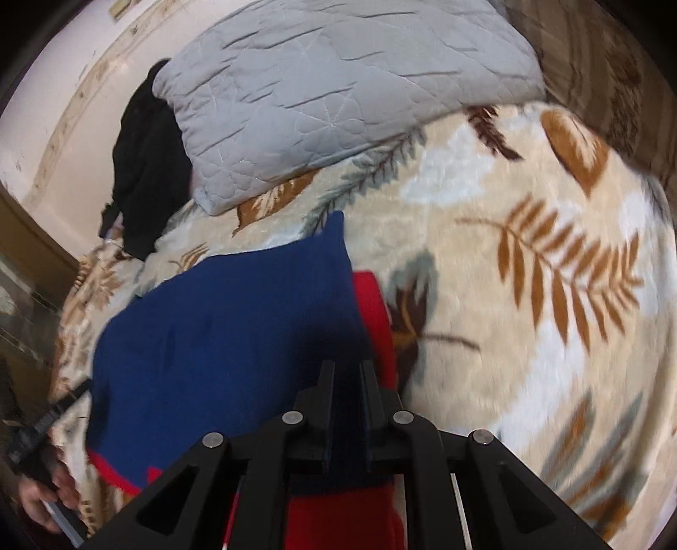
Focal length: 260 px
- closest between point (x=264, y=179) and point (x=299, y=292): Point (x=299, y=292).
- line length point (x=446, y=102) to point (x=330, y=306): 29 centimeters.
- camera range to point (x=463, y=335): 16 centimeters.
- point (x=446, y=102) depth estimate: 24 centimeters.
- point (x=330, y=306) camera depth: 18 centimeters.
- range to point (x=421, y=284): 19 centimeters.
- point (x=155, y=227) distance from lens: 41 centimeters.
